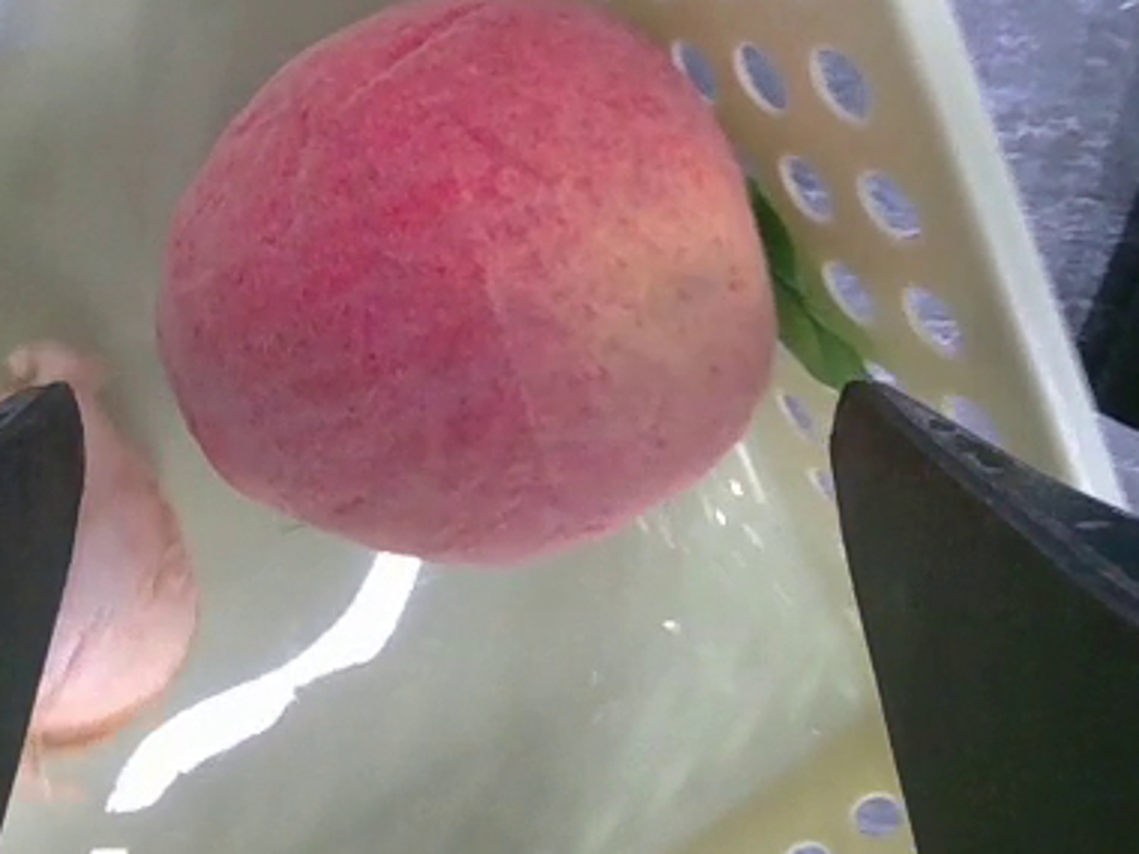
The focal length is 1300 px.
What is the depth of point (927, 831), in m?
0.118
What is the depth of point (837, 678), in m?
0.231
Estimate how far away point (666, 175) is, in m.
0.128
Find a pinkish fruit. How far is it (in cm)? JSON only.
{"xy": [466, 328], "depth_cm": 12.1}
